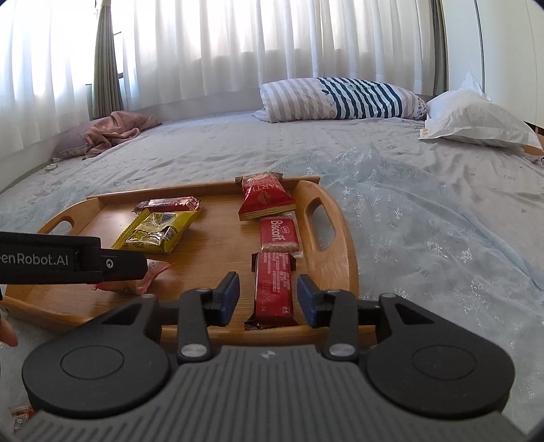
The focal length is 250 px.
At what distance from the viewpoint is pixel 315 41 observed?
128.5 centimetres

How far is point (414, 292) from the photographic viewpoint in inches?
6.71

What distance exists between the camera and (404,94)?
1.091 metres

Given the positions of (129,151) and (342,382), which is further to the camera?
(129,151)

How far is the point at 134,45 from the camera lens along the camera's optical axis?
4.096 ft

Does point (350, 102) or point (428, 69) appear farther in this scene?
point (428, 69)

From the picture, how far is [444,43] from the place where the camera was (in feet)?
3.623

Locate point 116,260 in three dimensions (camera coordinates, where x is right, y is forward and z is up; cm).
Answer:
(-8.2, 11.8, -2.4)

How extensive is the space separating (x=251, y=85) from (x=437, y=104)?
1106 mm

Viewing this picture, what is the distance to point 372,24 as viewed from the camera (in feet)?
3.982

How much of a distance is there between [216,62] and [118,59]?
2.386 ft

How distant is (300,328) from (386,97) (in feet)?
4.365

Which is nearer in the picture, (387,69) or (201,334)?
(201,334)

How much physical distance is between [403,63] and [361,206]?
5.403ft

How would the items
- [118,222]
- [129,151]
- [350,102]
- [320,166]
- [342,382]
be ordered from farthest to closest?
[350,102]
[129,151]
[320,166]
[118,222]
[342,382]

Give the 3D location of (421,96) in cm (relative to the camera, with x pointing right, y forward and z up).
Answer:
(105.2, 138.0, 83.1)

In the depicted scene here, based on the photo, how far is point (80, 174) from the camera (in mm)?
618

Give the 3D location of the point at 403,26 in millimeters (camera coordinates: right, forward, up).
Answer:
(918, 1175, 1293)

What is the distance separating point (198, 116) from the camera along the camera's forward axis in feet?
5.111

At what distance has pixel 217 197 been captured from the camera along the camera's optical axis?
1.125 ft

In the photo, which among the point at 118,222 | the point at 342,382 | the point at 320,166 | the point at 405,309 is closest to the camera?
the point at 342,382

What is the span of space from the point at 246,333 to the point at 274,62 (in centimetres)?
161.6

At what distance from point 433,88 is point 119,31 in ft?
7.453
